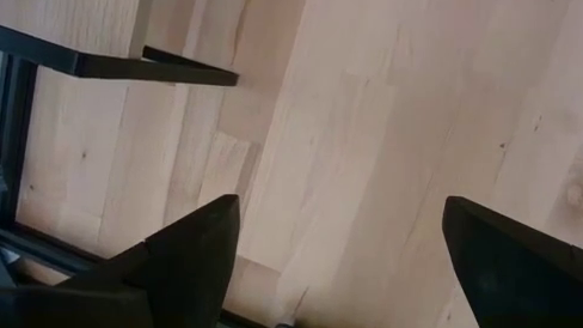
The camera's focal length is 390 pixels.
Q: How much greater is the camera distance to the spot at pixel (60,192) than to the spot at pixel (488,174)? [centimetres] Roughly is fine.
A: 8
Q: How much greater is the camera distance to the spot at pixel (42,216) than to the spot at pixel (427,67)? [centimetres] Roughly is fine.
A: 8
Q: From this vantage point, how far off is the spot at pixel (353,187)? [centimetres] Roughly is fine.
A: 33
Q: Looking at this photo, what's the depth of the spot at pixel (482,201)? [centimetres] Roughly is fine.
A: 31
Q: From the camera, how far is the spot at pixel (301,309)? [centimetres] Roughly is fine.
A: 34
